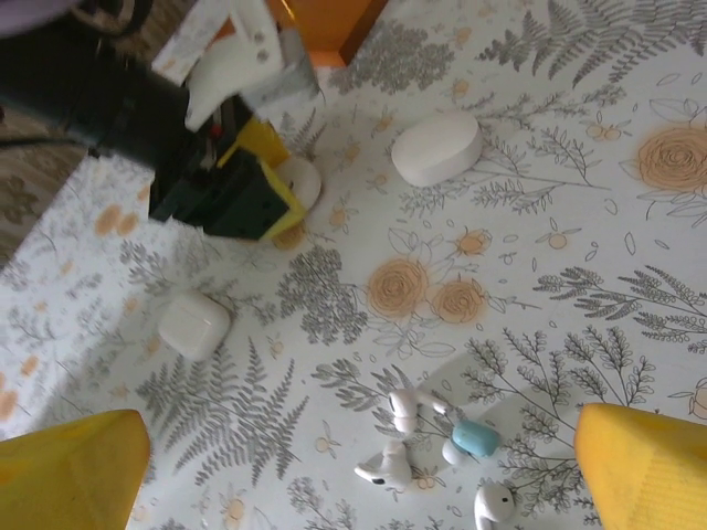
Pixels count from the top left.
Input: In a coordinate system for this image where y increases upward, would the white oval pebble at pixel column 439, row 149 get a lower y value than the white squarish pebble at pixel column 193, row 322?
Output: No
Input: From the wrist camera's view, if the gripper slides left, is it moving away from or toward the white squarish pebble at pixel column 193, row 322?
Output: Toward
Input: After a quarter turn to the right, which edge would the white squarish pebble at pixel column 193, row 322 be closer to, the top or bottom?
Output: Top
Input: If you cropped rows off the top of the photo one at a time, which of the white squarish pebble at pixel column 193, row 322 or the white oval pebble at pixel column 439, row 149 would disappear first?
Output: The white oval pebble
